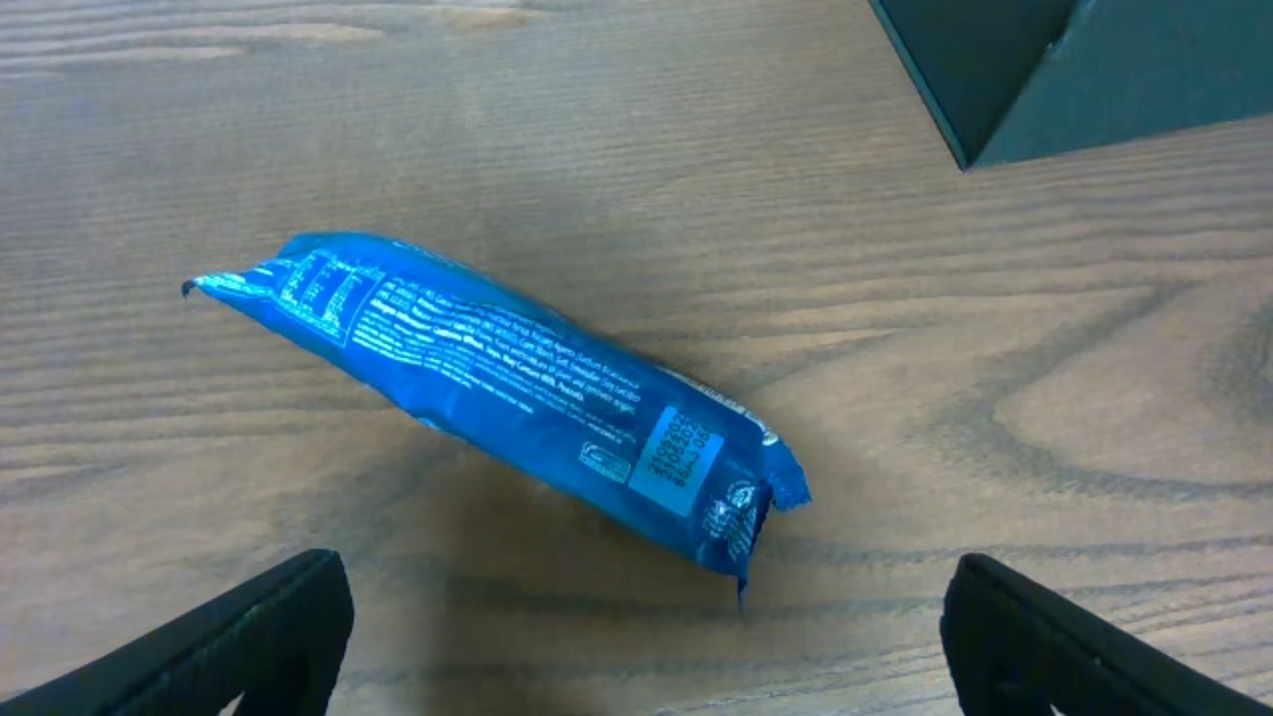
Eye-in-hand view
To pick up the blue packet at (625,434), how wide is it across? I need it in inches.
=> 1.7 inches
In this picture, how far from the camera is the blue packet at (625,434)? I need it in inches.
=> 6.5 inches
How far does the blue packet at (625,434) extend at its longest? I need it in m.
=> 0.156 metres
